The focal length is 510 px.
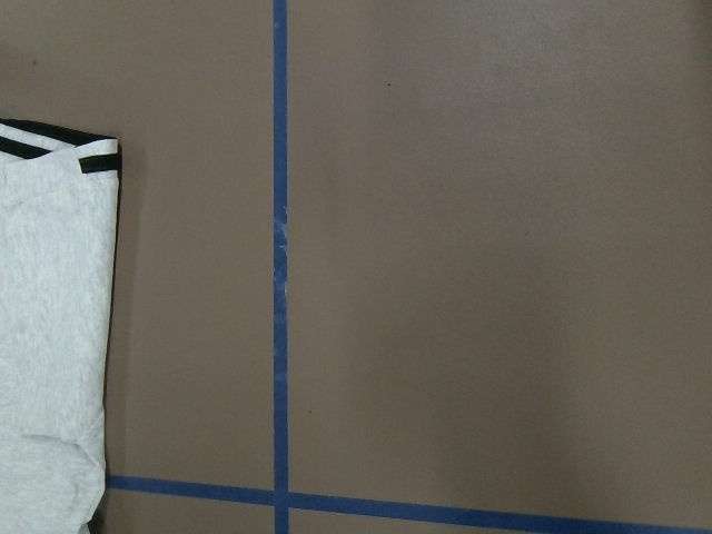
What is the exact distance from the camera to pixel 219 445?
1.150ft

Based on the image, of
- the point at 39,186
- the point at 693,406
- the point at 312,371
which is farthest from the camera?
the point at 39,186

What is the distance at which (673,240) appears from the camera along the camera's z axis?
0.923 ft

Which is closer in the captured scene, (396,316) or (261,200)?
(396,316)

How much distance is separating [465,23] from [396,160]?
94 mm

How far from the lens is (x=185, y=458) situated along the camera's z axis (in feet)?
1.172

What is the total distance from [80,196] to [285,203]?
15.1 cm

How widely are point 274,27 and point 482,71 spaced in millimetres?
147

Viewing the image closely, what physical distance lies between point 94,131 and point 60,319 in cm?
14.5

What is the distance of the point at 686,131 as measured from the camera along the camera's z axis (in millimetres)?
282

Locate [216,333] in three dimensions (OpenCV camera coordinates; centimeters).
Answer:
(-9.7, 4.7, 35.5)

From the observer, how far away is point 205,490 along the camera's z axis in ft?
1.155

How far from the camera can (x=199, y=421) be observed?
0.356 meters

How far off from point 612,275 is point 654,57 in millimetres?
125

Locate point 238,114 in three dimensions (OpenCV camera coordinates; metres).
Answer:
(-0.083, -0.106, 0.359)

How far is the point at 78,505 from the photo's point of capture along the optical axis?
1.191ft

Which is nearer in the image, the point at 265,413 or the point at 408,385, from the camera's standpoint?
the point at 408,385

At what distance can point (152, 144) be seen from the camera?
0.378 meters

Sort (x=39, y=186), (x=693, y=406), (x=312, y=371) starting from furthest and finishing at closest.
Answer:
(x=39, y=186) > (x=312, y=371) > (x=693, y=406)

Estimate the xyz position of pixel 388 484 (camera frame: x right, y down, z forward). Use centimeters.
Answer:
(1.9, 13.5, 31.8)

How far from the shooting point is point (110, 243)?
1.230 ft

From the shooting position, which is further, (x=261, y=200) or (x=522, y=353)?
(x=261, y=200)

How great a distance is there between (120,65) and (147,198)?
107 mm
